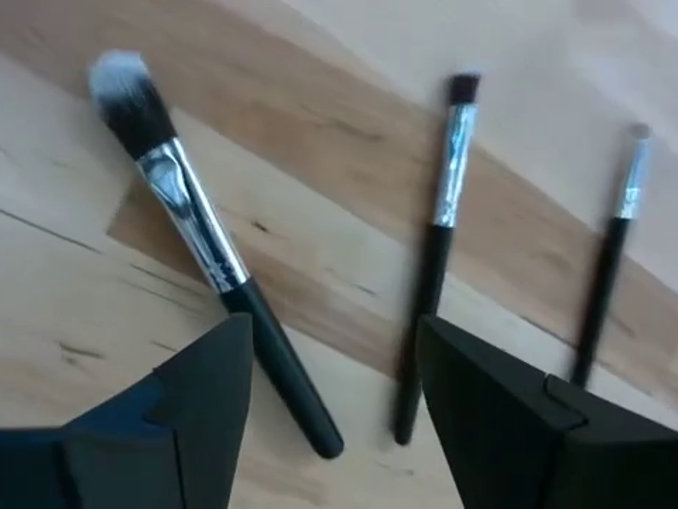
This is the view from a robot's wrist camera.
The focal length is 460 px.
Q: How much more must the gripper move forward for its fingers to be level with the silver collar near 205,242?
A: The forward offset of the silver collar near 205,242 from the gripper's fingertips along the tool axis is 0.037 meters.
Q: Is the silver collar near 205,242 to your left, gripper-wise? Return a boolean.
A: true
